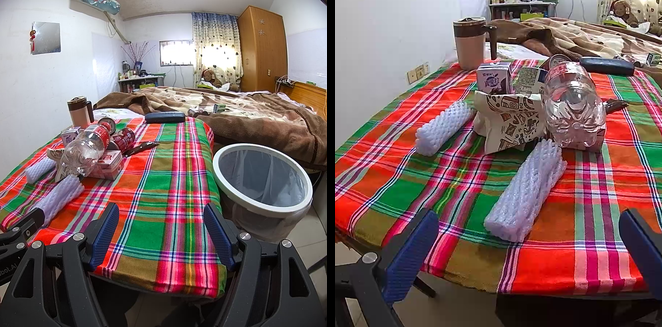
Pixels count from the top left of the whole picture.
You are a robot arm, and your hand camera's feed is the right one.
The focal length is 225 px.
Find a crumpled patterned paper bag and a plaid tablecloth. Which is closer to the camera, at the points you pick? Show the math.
Crumpled patterned paper bag: at (507, 120), depth ~ 26.5 cm
Plaid tablecloth: at (606, 203), depth ~ 20.2 cm
Compare the depths: 20.2 < 26.5
Closer: plaid tablecloth
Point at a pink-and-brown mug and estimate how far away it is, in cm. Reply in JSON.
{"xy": [470, 43], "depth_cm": 51.3}
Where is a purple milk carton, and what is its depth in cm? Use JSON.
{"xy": [495, 78], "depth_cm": 32.8}
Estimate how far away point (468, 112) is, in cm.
32.1
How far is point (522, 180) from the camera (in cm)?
19.2
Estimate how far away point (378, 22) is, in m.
0.935
